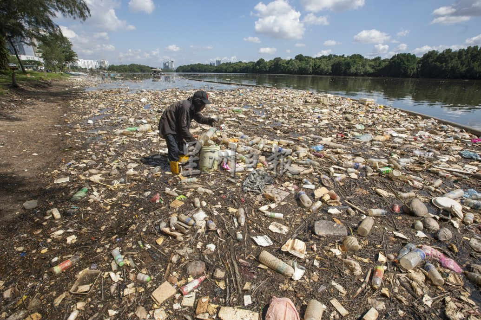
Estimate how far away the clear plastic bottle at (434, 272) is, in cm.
219.6
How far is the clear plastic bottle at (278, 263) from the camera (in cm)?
230.7
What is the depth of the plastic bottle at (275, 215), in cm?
307.8
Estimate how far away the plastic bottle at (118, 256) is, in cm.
230.9
